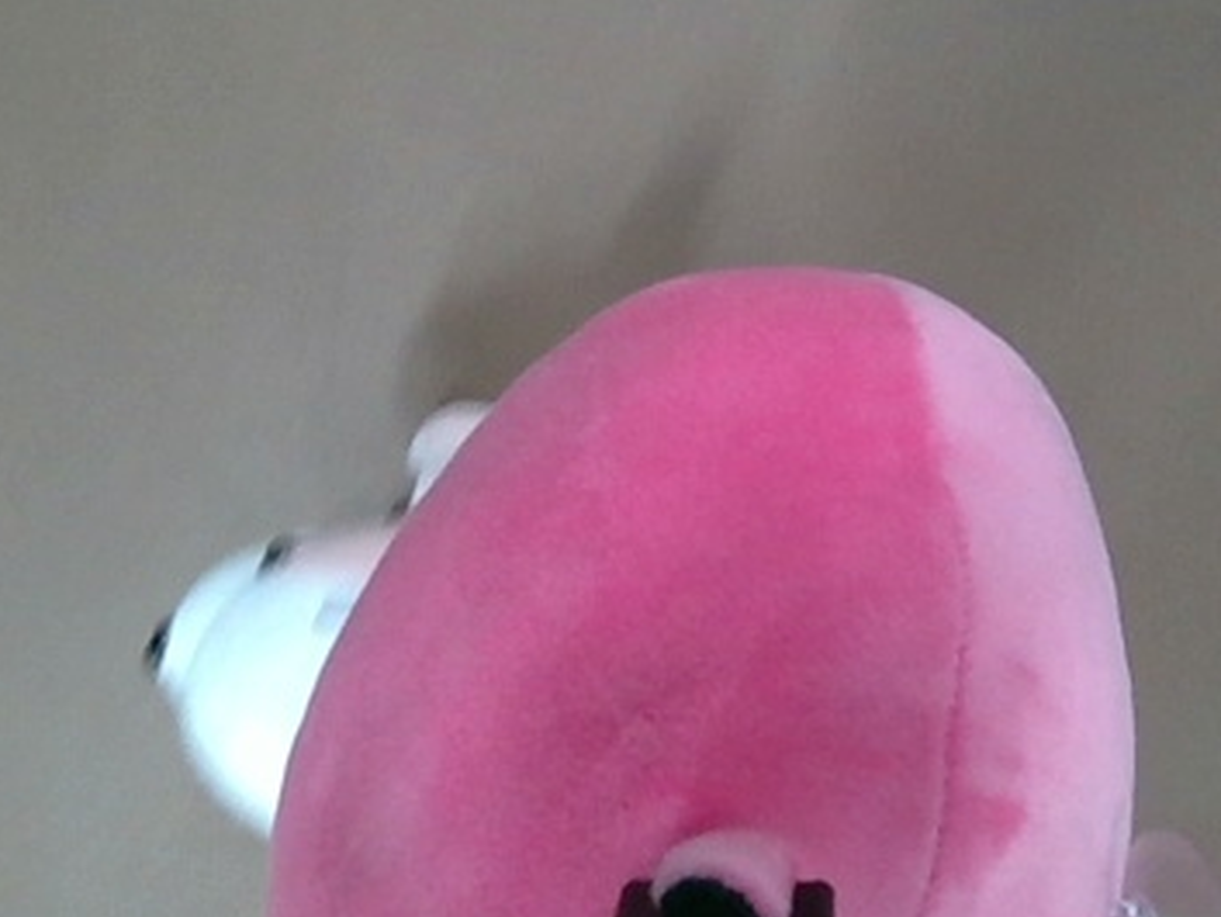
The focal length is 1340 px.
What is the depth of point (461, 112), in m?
0.464
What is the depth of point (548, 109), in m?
0.465
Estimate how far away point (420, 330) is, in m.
0.496
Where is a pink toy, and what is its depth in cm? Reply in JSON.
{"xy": [748, 614], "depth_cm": 17.2}
